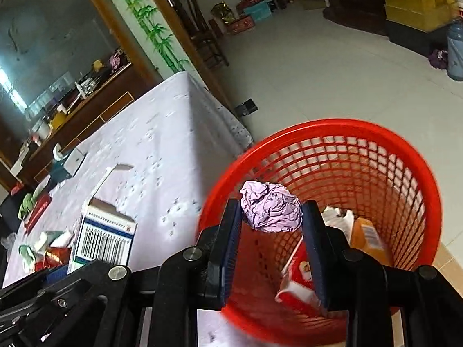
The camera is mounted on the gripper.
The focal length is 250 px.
The paper wad — how wide is it in reality? (Unit: centimeters)
2.7

In terms of depth, which comes first from the camera: the paper wad or the red basket?
paper wad

